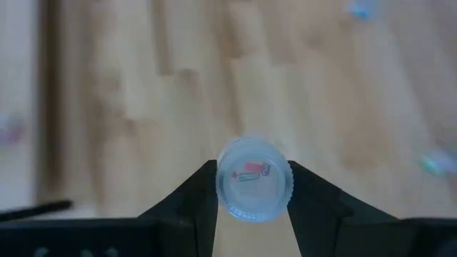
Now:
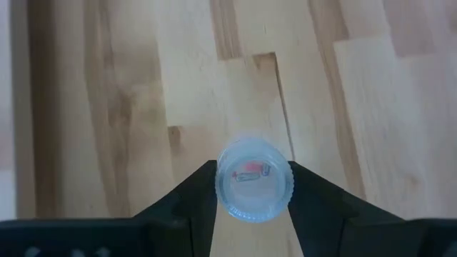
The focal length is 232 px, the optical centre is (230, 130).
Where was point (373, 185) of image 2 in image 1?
hidden
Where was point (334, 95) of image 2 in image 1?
[231, 94]
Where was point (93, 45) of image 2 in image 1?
[86, 73]
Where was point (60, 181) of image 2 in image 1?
[64, 158]
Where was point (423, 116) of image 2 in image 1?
[288, 103]
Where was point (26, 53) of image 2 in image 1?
[45, 81]
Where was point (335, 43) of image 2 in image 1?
[231, 61]
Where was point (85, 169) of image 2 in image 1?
[79, 149]
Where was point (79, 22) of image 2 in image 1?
[77, 60]
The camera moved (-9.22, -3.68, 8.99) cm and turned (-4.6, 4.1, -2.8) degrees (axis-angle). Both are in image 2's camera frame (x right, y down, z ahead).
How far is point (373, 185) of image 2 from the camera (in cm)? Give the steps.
Same point in image 1: hidden, so can't triangulate
Depth by eye ≈ 16.2 cm
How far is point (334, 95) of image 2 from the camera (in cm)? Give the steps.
Same point in image 1: (231, 94)
Lens distortion: small
Corrected for the turn = (231, 94) rotated by (4.6, -4.1, 2.8) degrees = (217, 74)
Disparity in x = 217 − 334 = -117 px
Pixels from centre = 217 − 230 = -13 px
Depth = (focal length × move right − pixels from centre × move ahead) / disparity = (232 × (-9.22) − (-13) × 8.99) / (-117) = (-2139.04 − (-116.87)) / (-117) = -2022.17 / (-117) = 17.3 cm
